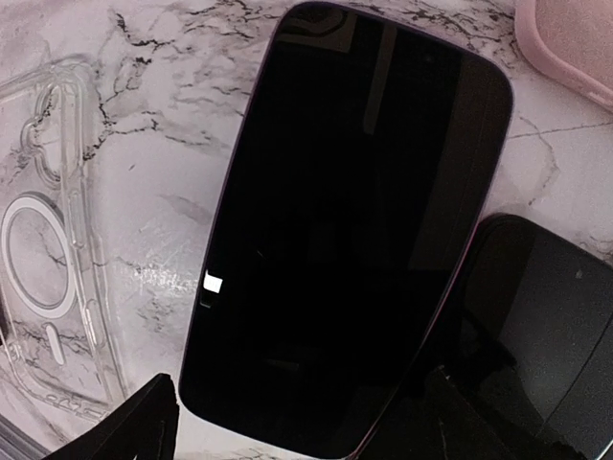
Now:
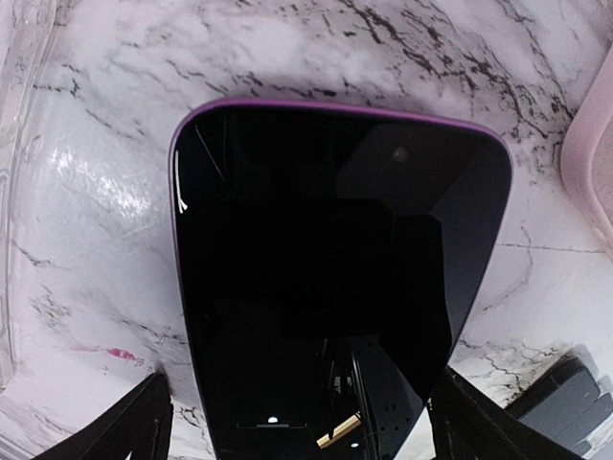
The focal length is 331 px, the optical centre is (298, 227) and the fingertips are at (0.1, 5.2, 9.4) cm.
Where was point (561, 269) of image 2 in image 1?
[586, 147]
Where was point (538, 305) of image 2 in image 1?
[583, 189]
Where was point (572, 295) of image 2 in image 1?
[610, 171]
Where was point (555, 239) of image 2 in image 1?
[560, 120]
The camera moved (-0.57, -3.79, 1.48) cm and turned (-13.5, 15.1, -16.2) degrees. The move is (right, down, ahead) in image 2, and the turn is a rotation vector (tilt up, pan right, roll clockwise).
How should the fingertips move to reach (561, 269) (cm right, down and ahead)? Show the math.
In image 1: (586, 147)
Lens distortion: significant, but it mostly cancels in the depth
With the camera's turn undone = (586, 147) rotated by (13.5, -15.1, 16.2) degrees = (489, 146)
Parallax in y = 146 - 269 = -123 px
Pixels from centre = 146 - 227 = -81 px
Depth = (focal length * move down - pixels from centre * move ahead) / parallax = (331 * (-3.79) - (-81) * 1.48) / (-123) = (-1254.49 - (-119.88)) / (-123) = -1134.61 / (-123) = 9.2 cm
Right of the camera: about 9.5 cm
Down from the camera: about 1.5 cm
Offset = (right, down, depth) - fingertips = (9.5, 1.5, 9.2) - (0.1, 5.2, 9.4) = (9.4, -3.7, -0.2) cm
Would closing now pinch that exact spot? no
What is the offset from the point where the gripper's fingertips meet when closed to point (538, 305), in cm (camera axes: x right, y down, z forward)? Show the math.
In image 1: (583, 189)
Lens distortion: significant, but it mostly cancels in the depth
With the camera's turn undone = (583, 189) rotated by (13.5, -15.1, 16.2) degrees = (472, 181)
Parallax in y = 181 - 305 = -124 px
Pixels from centre = 181 - 227 = -46 px
Depth = (focal length * move down - pixels from centre * move ahead) / parallax = (331 * (-3.79) - (-46) * 1.48) / (-124) = (-1254.49 - (-68.08)) / (-124) = -1186.41 / (-124) = 9.6 cm
Right of the camera: about 8.8 cm
Down from the camera: about 2.8 cm
Offset = (right, down, depth) - fingertips = (8.8, 2.8, 9.6) - (0.1, 5.2, 9.4) = (8.7, -2.4, 0.2) cm
Would closing now pinch that exact spot? no
